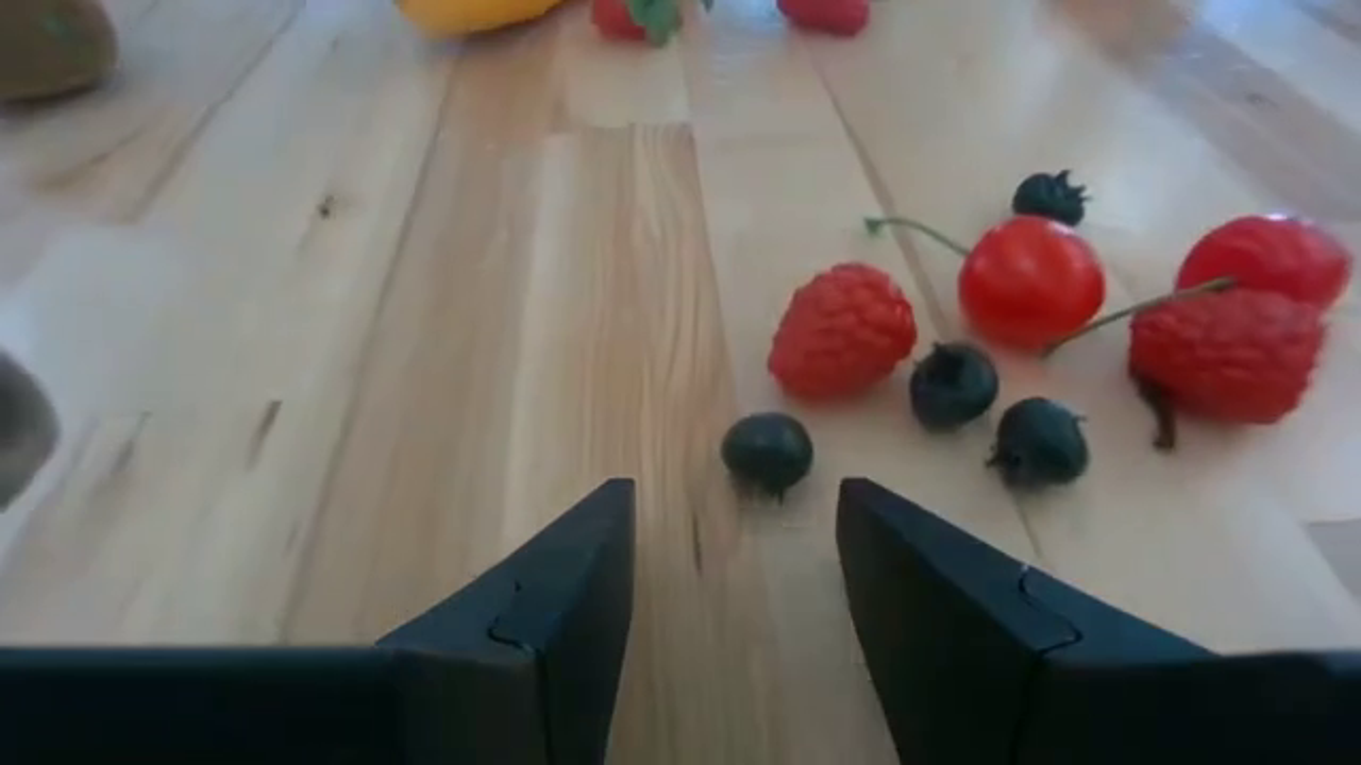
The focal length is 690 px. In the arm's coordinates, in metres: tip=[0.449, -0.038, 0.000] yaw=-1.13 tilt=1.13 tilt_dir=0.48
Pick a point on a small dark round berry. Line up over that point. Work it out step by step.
Small dark round berry: pixel (951, 385)
Spot straight below the gripper: (749, 533)
Error right in the picture ~ 0.037 m
Error up in the picture ~ 0.022 m
Picture right, in the arm's axes = (cos(yaw), sin(yaw)) = (cos(-1.13), sin(-1.13)) = (0.427, -0.904)
Picture up, in the arm's axes = (-sin(yaw), cos(yaw)) = (0.904, 0.427)
Move = error right * picture right + error up * picture up = 0.037 * (0.427, -0.904) + 0.022 * (0.904, 0.427) = (0.036, -0.024) m
Goal = tip + move = (0.449, -0.038) + (0.036, -0.024) = (0.485, -0.062) m
Distance to move = sqrt(0.036**2 + (-0.024)**2) = 0.043 m
Lined up before the move (within 0.02 m)? 0.043 >= 0.02, so no
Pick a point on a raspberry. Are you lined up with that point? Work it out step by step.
Raspberry: pixel (847, 326)
Spot straight below the gripper: (749, 533)
Error right in the picture ~ 0.019 m
Error up in the picture ~ 0.030 m
Picture right, in the arm's axes = (cos(yaw), sin(yaw)) = (cos(-1.13), sin(-1.13)) = (0.427, -0.904)
Picture up, in the arm's axes = (-sin(yaw), cos(yaw)) = (0.904, 0.427)
Move = error right * picture right + error up * picture up = 0.019 * (0.427, -0.904) + 0.030 * (0.904, 0.427) = (0.035, -0.004) m
Goal = tip + move = (0.449, -0.038) + (0.035, -0.004) = (0.484, -0.042) m
Distance to move = sqrt(0.035**2 + (-0.004)**2) = 0.035 m
Lined up (within 0.02 m)? 0.035 >= 0.02, so no
